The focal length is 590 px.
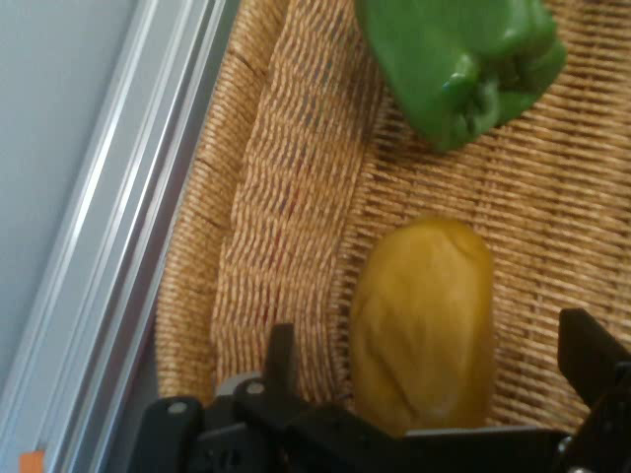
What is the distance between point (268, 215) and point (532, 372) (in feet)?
0.427

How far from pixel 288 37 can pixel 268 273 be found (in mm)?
106

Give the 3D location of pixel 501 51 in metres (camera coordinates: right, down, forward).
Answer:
(0.067, -0.067, 0.219)

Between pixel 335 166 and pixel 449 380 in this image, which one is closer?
pixel 449 380

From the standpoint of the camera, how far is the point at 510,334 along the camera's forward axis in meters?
0.250

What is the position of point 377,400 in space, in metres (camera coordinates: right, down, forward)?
(0.022, 0.060, 0.218)

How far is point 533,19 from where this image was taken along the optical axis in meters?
0.217

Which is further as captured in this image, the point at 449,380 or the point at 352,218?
the point at 352,218

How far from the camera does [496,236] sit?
260 mm

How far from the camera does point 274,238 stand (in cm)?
27.0

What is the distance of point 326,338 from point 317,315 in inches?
0.44

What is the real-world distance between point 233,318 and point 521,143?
14.8 centimetres

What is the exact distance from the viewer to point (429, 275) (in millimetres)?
216

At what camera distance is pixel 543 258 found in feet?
0.825

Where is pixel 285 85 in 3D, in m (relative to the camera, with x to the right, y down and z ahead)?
(-0.014, -0.068, 0.271)

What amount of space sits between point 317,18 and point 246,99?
0.055 meters

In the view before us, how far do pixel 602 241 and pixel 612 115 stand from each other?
54 mm

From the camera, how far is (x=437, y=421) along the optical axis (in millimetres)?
207

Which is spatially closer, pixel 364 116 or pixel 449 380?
pixel 449 380

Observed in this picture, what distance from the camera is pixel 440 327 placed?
211 mm

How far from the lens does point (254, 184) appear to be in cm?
26.7
